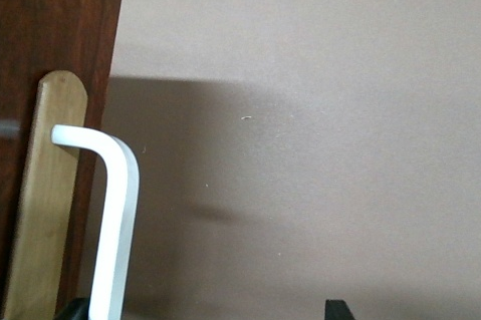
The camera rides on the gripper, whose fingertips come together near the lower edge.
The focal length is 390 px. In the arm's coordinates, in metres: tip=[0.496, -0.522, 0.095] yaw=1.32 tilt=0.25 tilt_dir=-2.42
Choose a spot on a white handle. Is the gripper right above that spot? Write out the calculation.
White handle: at (123, 186)
Where the gripper would land: (254, 258)
Gap right in the picture ≈ -0.022 m
Gap up in the picture ≈ 0.052 m
Picture right, in the arm's axes = (cos(yaw), sin(yaw)) = (cos(1.32), sin(1.32)) = (0.248, 0.969)
Picture up, in the arm's axes = (-sin(yaw), cos(yaw)) = (-0.969, 0.248)
Move = gap right × picture right + gap up × picture up = -0.022 × (0.248, 0.969) + 0.052 × (-0.969, 0.248) = (-0.056, -0.008) m
Goal = tip + move = (0.496, -0.522) + (-0.056, -0.008) = (0.440, -0.530) m
Distance to move = √((-0.056)² + (-0.008)²) = 0.057 m
Lined up (within 0.02 m)? 0.057 ≥ 0.02, so no
